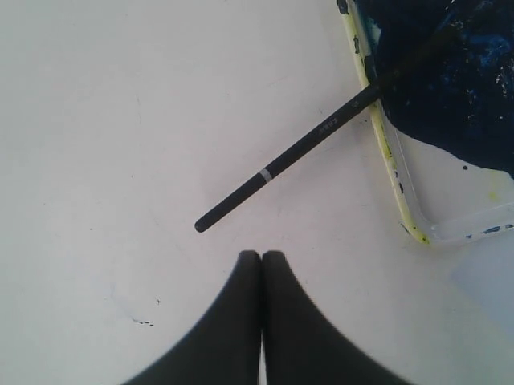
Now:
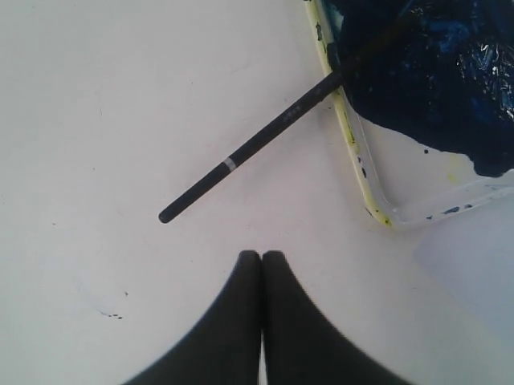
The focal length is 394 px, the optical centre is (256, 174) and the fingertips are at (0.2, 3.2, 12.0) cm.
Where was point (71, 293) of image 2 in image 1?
[104, 299]
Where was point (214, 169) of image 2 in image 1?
[250, 180]
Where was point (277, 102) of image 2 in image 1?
[311, 115]
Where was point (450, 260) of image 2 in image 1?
[490, 282]
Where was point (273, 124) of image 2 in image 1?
[309, 136]
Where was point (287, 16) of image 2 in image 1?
[324, 29]
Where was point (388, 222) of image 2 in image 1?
[425, 240]
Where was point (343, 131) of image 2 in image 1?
[380, 144]
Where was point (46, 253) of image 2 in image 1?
[82, 258]
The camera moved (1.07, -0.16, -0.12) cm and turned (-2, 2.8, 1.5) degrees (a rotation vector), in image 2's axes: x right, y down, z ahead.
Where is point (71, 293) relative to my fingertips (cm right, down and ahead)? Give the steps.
Same point in image 1: (104, 299)
Lens distortion: small
Corrected for the turn = (104, 299) rotated by (2, -2.8, -1.5) degrees = (86, 291)
Parallax in x = 86 - 71 = 15 px
Pixels from centre = 86 - 256 = -170 px
Depth = (focal length * move right - pixels from centre * move ahead) / parallax = (394 * 1.07 - (-170) * (-0.12)) / 15 = (421.58 - 20.4) / 15 = 401.18 / 15 = 26.7 cm
Right of the camera ~ -12.4 cm
Down from the camera ~ 8.0 cm
From the fingertips = (right, down, depth) - fingertips = (-12.4, 8.0, 26.7) - (0.2, 3.2, 12.0) = (-12.6, 4.8, 14.7) cm
Between the fingers? no
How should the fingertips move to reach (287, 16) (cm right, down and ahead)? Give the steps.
Same point in image 1: (324, 29)
Lens distortion: small
Corrected for the turn = (324, 29) rotated by (2, -2.8, -1.5) degrees = (301, 13)
Parallax in x = 301 - 287 = 14 px
Pixels from centre = 301 - 256 = 45 px
Depth = (focal length * move right - pixels from centre * move ahead) / parallax = (394 * 1.07 - 45 * (-0.12)) / 14 = (421.58 - (-5.4)) / 14 = 426.98 / 14 = 30.5 cm
Right of the camera = (x - centre x) * depth / focal length = (287 - 256) * 30.5 / 394 = 2.4 cm
Down from the camera = (y - centre y) * depth / focal length = (16 - 174) * 30.5 / 394 = -12.2 cm
From the fingertips = (right, down, depth) - fingertips = (2.4, -12.2, 30.5) - (0.2, 3.2, 12.0) = (2.2, -15.4, 18.5) cm
Between the fingers? no
